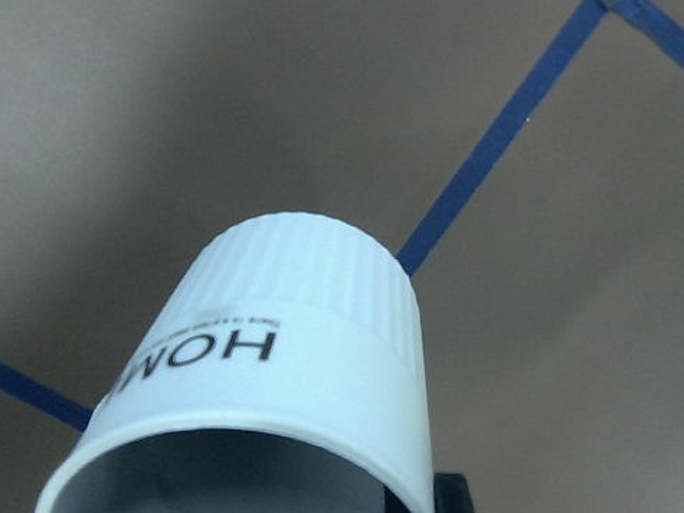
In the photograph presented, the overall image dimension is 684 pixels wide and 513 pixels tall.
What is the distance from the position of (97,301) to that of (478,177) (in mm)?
147

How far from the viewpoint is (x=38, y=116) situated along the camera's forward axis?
0.231 m

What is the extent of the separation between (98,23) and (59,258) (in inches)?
3.24

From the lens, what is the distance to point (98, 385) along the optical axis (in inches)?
10.12

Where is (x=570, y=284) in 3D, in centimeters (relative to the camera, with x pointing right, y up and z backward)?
(8.8, -1.1, -25.4)

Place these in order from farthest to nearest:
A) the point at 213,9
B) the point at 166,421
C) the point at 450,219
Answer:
the point at 450,219 → the point at 213,9 → the point at 166,421

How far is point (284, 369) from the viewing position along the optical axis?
0.415 ft

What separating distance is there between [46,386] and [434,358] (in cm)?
14.8

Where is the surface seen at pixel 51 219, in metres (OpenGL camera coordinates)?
(-0.102, 0.013, -0.240)

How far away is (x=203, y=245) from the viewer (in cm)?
24.5

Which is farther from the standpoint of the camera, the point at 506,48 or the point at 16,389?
the point at 16,389

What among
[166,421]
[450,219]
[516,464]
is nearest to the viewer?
[166,421]

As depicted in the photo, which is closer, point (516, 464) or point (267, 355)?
point (267, 355)

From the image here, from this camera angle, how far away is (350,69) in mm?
231

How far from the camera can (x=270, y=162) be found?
0.781ft

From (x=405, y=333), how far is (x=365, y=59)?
0.108 meters

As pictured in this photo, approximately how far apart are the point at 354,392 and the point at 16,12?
177mm

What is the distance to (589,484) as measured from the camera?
0.913ft

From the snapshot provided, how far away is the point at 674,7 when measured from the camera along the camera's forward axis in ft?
0.754

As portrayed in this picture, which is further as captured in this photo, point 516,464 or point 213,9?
point 516,464

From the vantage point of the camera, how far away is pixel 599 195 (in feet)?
0.806

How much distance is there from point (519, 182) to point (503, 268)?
0.033 meters

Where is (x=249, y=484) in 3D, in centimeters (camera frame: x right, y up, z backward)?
(-2.6, -6.5, -18.9)
